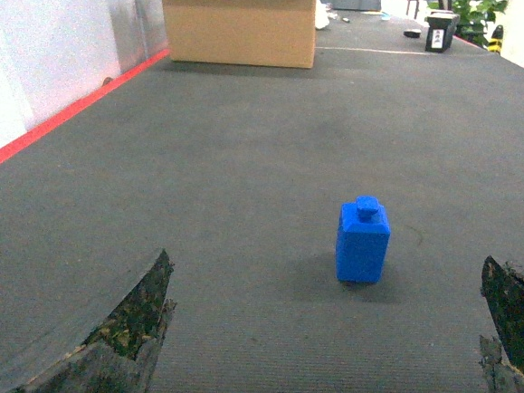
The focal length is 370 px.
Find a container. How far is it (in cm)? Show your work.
Position in the image: (363, 227)
Endpoints: (338, 236), (387, 242)
Span in pixels = √((387 - 338)² + (242 - 236)²) = 49 px
Real span ≈ 4.8 cm
Depth = focal length · real span / span in pixels = 370 · 4.8 / 49 = 36.2 cm
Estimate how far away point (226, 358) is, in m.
0.313
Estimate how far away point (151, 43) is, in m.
1.263
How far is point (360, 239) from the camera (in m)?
0.356
